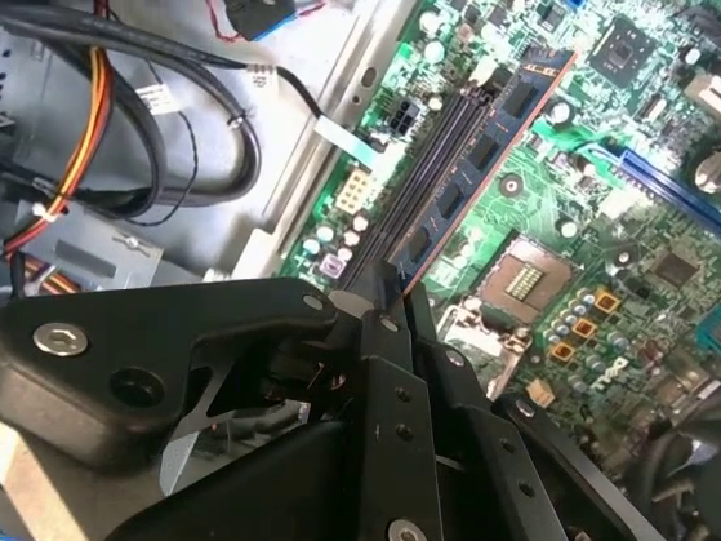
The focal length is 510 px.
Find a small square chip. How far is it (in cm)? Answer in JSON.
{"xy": [624, 51], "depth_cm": 22.3}
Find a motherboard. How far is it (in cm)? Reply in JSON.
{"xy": [575, 181], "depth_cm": 25.0}
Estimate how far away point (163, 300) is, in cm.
8.7
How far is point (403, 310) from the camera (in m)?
0.138
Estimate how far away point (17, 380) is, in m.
0.062
